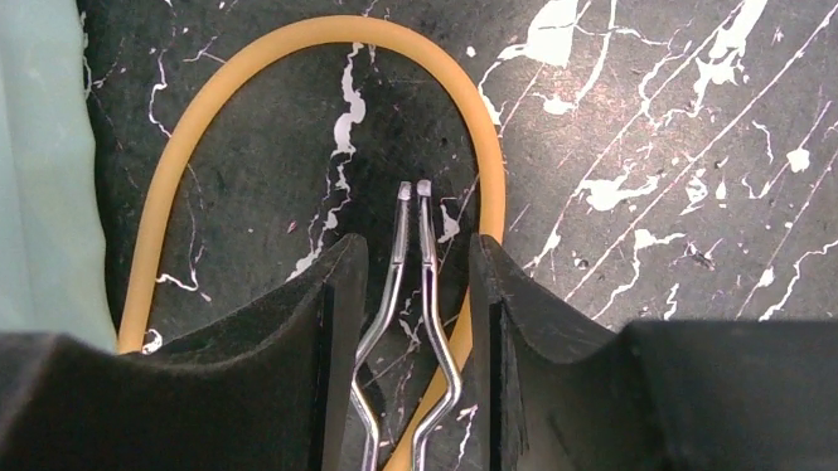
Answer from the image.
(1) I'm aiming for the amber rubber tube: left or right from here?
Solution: left
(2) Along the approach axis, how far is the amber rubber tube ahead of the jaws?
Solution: 4.7 cm
